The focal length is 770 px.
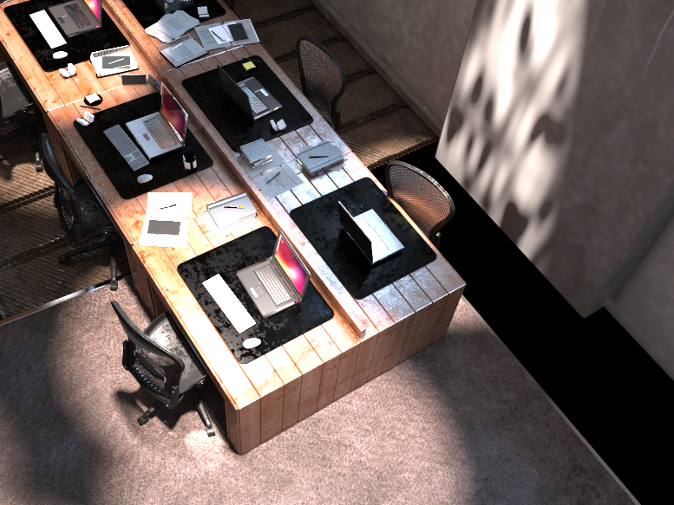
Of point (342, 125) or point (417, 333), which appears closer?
point (417, 333)

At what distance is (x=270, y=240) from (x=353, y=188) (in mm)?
754

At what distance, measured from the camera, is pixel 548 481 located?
5098mm

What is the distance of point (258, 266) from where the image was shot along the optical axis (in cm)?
502

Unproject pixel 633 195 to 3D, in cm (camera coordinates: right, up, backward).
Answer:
(189, 37, -482)

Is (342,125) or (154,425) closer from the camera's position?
(154,425)

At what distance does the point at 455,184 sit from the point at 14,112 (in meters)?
3.54

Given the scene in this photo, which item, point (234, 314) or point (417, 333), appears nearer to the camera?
point (234, 314)

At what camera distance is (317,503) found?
4.89m

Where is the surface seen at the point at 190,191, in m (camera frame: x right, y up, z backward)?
(-1.00, 0.41, -5.37)

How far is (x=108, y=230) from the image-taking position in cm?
538

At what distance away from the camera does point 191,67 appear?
6.09 meters

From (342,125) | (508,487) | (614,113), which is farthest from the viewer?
(342,125)

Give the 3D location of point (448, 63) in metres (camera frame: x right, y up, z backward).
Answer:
(0.94, 1.58, -6.47)

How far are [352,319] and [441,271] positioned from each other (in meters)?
0.77

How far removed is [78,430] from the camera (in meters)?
5.06

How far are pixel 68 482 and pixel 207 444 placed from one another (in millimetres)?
869

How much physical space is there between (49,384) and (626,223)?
3.98m

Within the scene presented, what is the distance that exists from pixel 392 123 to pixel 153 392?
134 inches

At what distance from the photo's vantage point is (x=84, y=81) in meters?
5.90

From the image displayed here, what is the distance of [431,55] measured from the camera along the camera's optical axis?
6.63 metres

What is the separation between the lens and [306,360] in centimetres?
467

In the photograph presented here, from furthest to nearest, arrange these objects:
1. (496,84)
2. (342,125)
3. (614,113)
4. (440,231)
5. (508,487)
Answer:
(342,125) > (440,231) > (496,84) > (508,487) > (614,113)
